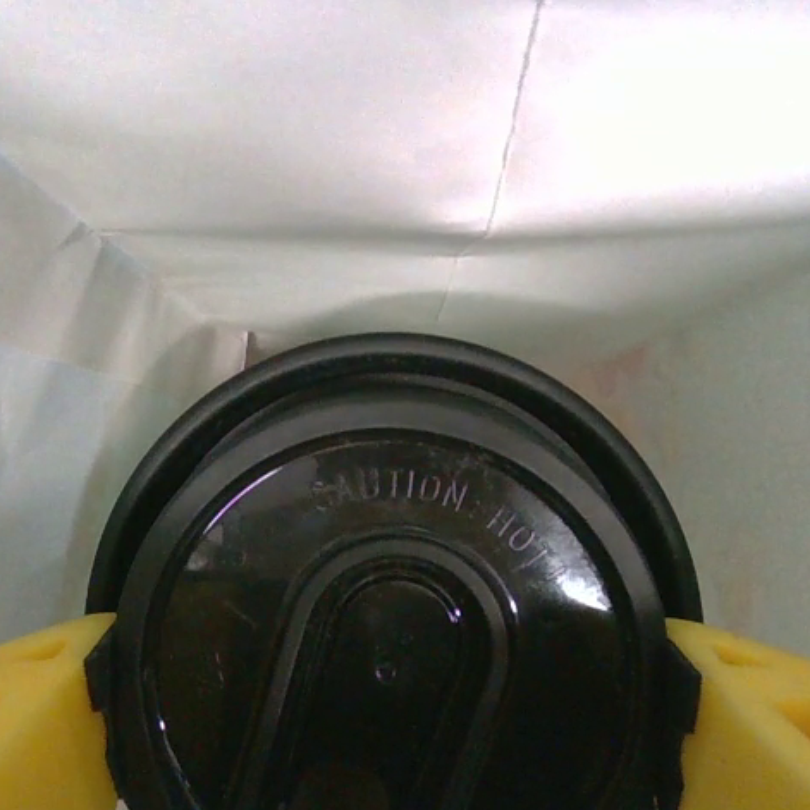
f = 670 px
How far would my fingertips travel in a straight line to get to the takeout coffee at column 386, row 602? 0.6 in.
